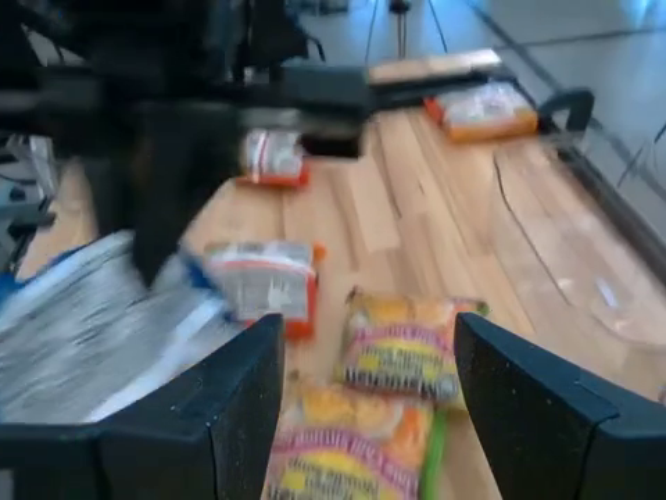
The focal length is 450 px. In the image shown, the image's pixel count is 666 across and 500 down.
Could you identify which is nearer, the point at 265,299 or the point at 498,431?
the point at 498,431

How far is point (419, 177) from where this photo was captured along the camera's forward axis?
24.28 inches

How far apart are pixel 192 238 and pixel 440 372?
1.153 ft

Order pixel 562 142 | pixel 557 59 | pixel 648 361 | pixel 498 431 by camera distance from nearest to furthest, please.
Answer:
pixel 498 431
pixel 648 361
pixel 562 142
pixel 557 59

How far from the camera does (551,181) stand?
23.25 inches

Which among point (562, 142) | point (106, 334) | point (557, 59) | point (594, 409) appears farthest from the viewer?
point (557, 59)

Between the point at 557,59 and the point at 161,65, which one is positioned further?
the point at 557,59

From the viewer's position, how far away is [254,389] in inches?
3.02

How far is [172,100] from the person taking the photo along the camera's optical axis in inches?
7.08

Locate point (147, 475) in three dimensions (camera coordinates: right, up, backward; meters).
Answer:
(-0.018, -0.022, -0.042)

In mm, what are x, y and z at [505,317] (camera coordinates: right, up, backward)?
(174, -68, -450)

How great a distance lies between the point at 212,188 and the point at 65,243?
48.9cm

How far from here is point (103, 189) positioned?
0.617 ft

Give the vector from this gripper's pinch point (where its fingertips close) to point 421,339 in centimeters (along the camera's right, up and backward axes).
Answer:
(6.6, -5.8, -28.1)

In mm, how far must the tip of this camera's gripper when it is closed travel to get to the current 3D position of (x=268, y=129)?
118

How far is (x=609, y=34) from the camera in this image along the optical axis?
2803 millimetres

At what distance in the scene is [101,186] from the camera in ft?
0.617

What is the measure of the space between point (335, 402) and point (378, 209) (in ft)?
0.902

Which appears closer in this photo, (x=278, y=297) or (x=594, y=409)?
(x=594, y=409)

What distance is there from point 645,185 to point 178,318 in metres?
0.586

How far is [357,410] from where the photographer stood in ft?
1.208

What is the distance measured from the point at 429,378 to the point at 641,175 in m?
0.416

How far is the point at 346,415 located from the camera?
367mm

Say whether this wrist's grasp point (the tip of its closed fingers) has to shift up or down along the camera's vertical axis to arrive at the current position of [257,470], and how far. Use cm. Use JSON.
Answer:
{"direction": "down", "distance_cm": 2.1}

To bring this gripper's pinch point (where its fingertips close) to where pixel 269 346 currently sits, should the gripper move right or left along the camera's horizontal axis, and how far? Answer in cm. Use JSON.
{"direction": "left", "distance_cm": 2.2}

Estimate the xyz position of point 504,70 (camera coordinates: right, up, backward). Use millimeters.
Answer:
(297, 311, -776)

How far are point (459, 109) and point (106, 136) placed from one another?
1.926 ft
